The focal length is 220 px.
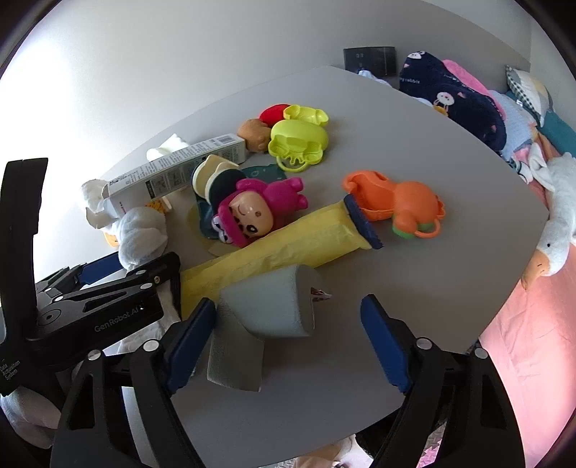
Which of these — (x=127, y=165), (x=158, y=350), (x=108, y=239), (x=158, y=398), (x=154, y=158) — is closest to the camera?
(x=158, y=398)

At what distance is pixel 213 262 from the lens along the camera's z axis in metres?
0.146

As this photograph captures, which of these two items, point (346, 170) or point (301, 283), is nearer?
point (301, 283)

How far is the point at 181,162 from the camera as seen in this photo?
6.71 inches

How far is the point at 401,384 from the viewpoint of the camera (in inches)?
2.34

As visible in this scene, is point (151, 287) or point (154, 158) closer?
point (151, 287)

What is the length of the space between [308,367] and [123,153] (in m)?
0.474

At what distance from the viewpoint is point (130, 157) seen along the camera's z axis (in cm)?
32.1

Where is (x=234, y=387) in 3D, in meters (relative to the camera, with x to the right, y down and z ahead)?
(-0.027, 0.074, 0.092)

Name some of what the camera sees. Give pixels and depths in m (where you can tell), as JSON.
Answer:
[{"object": "plush goose", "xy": [554, 216]}, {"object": "carton", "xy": [173, 169], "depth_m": 0.168}, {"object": "long yellow wrapper", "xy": [288, 245], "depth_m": 0.131}]

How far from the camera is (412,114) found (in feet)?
0.725

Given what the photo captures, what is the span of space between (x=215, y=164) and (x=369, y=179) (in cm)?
11.4

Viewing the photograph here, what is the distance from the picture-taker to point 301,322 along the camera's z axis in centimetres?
8.9

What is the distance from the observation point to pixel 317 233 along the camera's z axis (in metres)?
0.131

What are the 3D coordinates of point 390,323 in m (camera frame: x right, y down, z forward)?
(0.044, 0.035, 0.083)

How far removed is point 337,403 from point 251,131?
0.241m

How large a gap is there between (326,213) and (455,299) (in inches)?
4.24

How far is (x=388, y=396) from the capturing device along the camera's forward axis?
0.096 meters
